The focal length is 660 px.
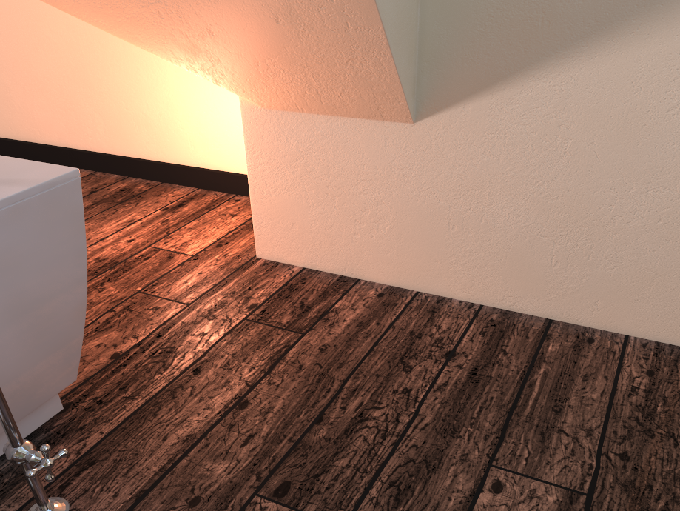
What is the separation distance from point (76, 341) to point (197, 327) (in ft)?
1.68

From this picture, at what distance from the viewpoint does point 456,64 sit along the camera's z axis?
176 cm

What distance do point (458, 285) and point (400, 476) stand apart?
79 cm

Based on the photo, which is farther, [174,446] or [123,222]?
[123,222]

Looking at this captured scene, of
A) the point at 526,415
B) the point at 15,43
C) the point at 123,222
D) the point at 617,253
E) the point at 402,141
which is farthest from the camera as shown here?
the point at 15,43

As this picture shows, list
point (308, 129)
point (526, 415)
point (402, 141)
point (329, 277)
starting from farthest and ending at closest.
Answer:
point (329, 277)
point (308, 129)
point (402, 141)
point (526, 415)

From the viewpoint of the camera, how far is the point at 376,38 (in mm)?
1611

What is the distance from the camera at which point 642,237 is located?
1741 millimetres

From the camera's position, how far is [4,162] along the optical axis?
4.29 ft

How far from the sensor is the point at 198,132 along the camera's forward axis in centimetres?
295

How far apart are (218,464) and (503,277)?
1.01 metres

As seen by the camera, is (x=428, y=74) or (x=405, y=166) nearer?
(x=428, y=74)

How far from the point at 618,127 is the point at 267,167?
1.07 m

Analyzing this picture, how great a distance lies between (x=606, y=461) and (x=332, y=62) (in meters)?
1.19

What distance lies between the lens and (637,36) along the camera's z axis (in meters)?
1.54

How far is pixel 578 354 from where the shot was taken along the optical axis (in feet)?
5.97

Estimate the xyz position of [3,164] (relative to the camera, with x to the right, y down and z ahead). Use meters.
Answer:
(-0.66, -0.18, 1.29)

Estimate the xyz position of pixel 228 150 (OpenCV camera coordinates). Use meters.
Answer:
(-0.49, -0.46, 2.92)

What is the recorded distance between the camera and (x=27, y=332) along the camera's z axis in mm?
1318

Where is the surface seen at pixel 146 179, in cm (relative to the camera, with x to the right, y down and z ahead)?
(-94, -37, 320)

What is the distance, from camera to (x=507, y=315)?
2009 mm

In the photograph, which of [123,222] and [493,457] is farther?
[123,222]

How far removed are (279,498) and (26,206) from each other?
77 cm
